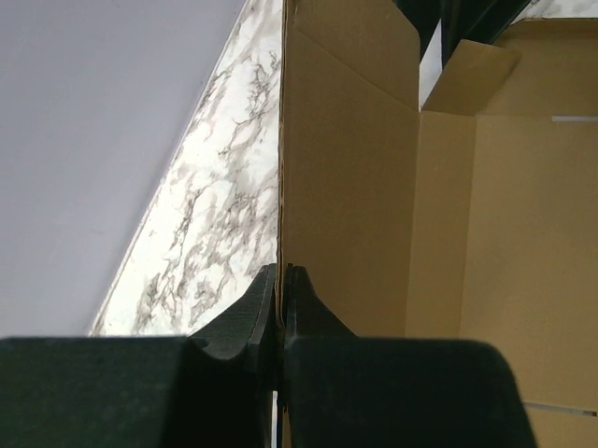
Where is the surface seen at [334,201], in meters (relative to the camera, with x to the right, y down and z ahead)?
(0.017, -0.014, 0.194)

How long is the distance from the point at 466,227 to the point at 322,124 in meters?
0.218

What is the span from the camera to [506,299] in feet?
1.084

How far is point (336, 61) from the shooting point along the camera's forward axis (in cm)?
18.5

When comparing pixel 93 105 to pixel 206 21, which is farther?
pixel 206 21

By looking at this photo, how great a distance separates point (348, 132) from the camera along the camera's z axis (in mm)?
202

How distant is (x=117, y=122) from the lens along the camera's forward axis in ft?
1.665

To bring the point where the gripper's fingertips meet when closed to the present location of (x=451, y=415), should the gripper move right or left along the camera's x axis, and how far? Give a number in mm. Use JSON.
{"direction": "right", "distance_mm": 19}

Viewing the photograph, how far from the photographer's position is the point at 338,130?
192mm

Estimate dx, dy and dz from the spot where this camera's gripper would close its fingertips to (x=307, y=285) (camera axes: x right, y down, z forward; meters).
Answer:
(0.009, -0.001, -0.031)

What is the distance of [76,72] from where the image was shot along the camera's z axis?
0.439m

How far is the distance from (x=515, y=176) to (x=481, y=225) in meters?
0.052

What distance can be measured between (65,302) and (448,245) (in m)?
0.552

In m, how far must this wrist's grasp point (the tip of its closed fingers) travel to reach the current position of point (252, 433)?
0.080

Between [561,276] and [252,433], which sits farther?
[561,276]

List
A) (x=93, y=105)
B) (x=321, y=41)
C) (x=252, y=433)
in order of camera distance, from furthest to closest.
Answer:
(x=93, y=105)
(x=321, y=41)
(x=252, y=433)

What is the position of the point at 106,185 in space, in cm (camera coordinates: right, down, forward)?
(-28.6, -6.3, 53.2)

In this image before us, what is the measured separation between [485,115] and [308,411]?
0.362 m

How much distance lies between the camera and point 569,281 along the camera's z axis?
318 mm

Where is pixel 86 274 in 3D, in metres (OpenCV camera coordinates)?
(-0.336, 0.072, 0.565)

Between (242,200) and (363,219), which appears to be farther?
(242,200)

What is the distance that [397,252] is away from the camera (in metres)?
0.288

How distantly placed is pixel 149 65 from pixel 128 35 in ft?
0.159

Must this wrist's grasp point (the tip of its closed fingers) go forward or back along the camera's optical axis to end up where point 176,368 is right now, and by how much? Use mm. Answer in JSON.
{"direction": "back", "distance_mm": 114}

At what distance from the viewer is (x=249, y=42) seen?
0.567 meters

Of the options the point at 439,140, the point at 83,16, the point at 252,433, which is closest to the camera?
the point at 252,433

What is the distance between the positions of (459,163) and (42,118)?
0.467 m
